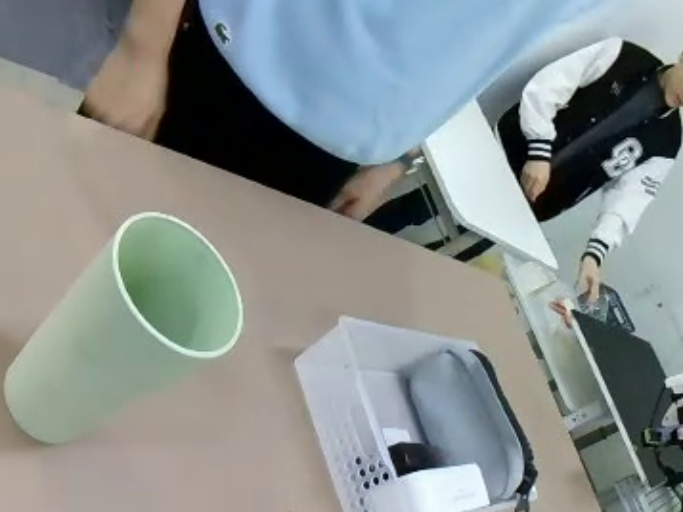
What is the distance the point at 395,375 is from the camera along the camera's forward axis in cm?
80.8

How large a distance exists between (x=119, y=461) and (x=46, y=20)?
2030mm

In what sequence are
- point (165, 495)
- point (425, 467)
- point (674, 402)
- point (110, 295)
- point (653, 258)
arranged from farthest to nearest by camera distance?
point (653, 258) > point (674, 402) > point (425, 467) > point (165, 495) > point (110, 295)

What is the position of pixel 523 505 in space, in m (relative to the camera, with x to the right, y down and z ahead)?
(0.200, 0.279, 0.722)

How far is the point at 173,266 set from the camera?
1.344 ft

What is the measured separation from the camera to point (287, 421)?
2.057ft

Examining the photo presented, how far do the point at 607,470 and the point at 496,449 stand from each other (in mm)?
1374

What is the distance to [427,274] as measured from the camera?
1038mm

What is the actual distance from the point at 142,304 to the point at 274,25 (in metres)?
0.411

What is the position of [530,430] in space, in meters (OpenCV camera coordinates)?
(0.299, 0.278, 1.050)

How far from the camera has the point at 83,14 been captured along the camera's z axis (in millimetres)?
2241

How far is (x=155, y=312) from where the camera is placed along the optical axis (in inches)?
16.79

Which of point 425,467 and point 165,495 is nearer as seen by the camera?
point 165,495

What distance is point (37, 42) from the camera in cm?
198.6

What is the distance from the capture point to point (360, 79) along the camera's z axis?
2.471 feet

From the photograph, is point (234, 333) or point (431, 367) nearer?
point (234, 333)

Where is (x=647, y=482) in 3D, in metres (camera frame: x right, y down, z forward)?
(0.849, 0.632, 1.733)

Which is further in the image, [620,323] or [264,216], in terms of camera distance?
[620,323]

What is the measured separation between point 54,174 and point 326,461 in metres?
0.356

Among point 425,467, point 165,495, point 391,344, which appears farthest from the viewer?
point 391,344

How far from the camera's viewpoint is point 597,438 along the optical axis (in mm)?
1932

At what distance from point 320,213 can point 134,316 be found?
22.19 inches

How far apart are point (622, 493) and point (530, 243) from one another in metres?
0.833
